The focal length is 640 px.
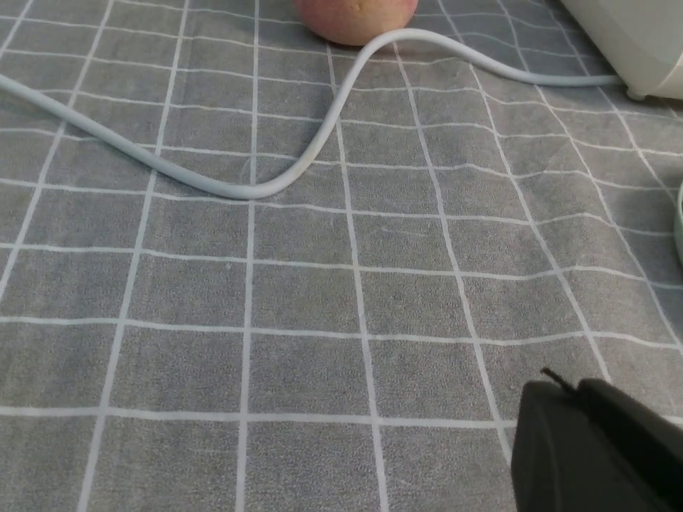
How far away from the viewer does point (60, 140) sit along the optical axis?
0.966 feet

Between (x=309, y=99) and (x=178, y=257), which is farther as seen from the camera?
(x=309, y=99)

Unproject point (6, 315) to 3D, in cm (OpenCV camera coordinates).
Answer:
(-11.7, 2.1, 22.2)

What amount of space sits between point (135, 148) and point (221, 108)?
6.4 centimetres

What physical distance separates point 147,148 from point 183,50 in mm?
101

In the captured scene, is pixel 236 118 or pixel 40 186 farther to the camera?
pixel 236 118

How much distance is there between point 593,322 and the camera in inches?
11.37

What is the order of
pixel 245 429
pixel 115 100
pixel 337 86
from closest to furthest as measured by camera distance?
pixel 245 429
pixel 115 100
pixel 337 86

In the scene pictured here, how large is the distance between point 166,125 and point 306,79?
10.1cm

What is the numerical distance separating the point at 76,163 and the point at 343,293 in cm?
13.4

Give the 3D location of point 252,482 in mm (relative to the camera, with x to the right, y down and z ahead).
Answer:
(-28, 72, 202)

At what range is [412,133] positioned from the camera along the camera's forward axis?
373 mm

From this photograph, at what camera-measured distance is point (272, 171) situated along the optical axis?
12.50 inches

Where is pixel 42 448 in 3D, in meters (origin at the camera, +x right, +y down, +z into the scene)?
(-0.091, 0.059, 0.193)

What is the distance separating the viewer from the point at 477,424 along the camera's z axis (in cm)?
23.9

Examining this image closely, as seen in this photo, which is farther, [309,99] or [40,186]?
[309,99]

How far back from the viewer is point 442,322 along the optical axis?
0.893 ft

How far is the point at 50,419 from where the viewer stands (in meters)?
0.20

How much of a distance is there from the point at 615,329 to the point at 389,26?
23.0 cm

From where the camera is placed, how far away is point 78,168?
0.28 metres

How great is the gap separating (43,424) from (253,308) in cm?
8.6

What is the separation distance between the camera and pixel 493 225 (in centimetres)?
32.8

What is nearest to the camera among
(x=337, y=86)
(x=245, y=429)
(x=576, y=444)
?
(x=576, y=444)
